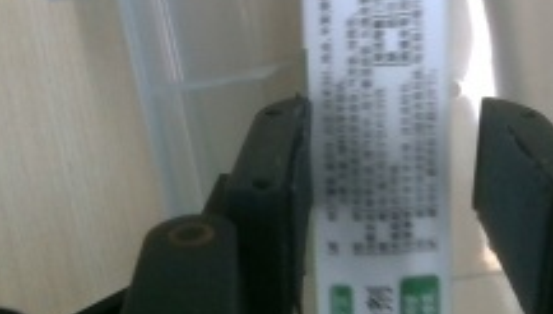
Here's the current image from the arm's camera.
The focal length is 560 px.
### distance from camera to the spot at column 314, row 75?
84mm

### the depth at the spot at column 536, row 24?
187mm

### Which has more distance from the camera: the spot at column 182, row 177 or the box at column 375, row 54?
the spot at column 182, row 177

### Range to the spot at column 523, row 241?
80mm

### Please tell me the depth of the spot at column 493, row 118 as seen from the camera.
92mm

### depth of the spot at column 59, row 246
228mm

